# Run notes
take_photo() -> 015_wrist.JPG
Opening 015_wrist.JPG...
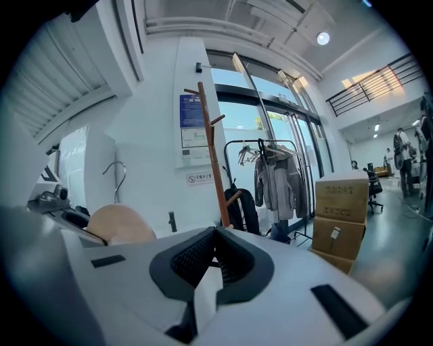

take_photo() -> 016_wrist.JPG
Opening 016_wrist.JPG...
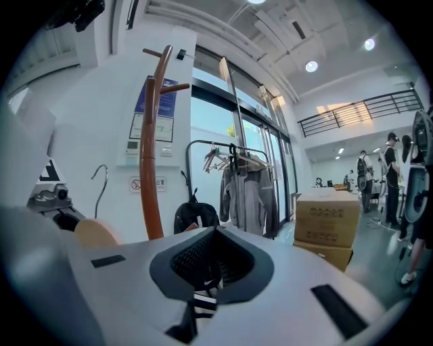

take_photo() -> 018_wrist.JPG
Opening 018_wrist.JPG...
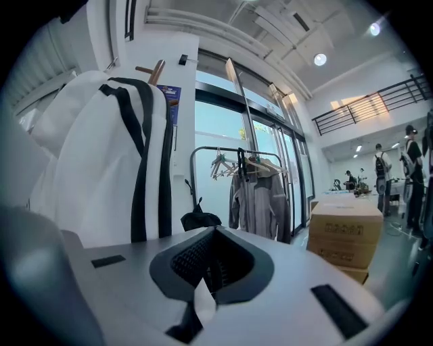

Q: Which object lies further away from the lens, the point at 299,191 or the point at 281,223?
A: The point at 299,191.
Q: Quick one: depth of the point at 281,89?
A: 103.8 inches.
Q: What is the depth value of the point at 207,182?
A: 39.9 inches.
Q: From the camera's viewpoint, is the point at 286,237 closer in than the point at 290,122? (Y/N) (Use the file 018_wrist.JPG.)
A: Y.
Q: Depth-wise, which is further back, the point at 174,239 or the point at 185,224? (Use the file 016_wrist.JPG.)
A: The point at 185,224.
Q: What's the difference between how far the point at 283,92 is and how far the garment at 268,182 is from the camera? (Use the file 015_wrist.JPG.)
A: 29.9 inches.
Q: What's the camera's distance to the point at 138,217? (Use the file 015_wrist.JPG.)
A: 4.7 inches.
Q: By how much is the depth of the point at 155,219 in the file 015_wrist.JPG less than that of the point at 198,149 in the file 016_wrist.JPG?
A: 8.5 inches.
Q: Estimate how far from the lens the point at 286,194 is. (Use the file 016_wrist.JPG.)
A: 92.4 inches.
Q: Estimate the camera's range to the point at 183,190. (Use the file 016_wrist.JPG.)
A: 27.5 inches.
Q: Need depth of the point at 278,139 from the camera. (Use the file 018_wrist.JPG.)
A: 69.8 inches.
